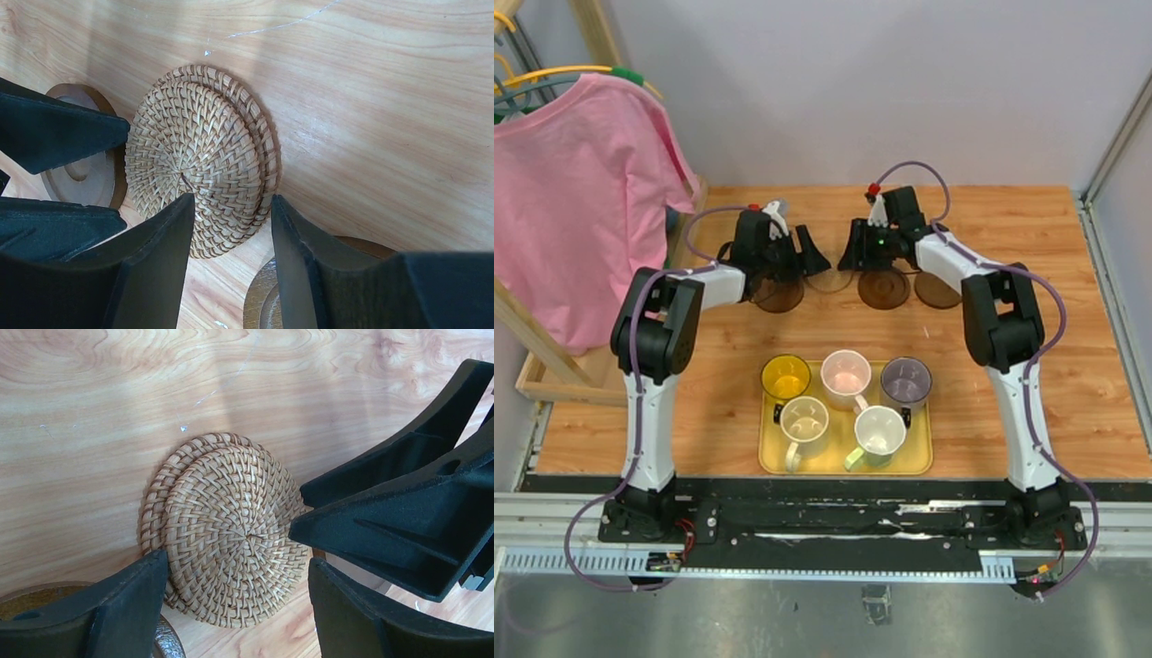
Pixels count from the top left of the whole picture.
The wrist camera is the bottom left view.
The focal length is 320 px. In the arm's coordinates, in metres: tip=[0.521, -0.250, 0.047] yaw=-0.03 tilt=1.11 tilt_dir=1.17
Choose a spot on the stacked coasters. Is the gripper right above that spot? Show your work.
Stacked coasters: pixel (232, 538)
Where the gripper would land: (216, 559)
Gap right in the image ≈ 0.010 m
Gap up in the image ≈ 0.011 m
Image right, in the arm's axes = (cos(yaw), sin(yaw)) = (cos(-0.03), sin(-0.03)) = (1.000, -0.030)
Image up, in the arm's axes = (-sin(yaw), cos(yaw)) = (0.030, 1.000)
Move = gap right × image right + gap up × image up = 0.010 × (1.000, -0.030) + 0.011 × (0.030, 1.000) = (0.010, 0.011) m
Goal = tip + move = (0.521, -0.250) + (0.010, 0.011) = (0.531, -0.239) m
Length of the move = √(0.010² + 0.011²) = 0.015 m
Lined up (within 0.02 m)? 0.015 < 0.02, so yes
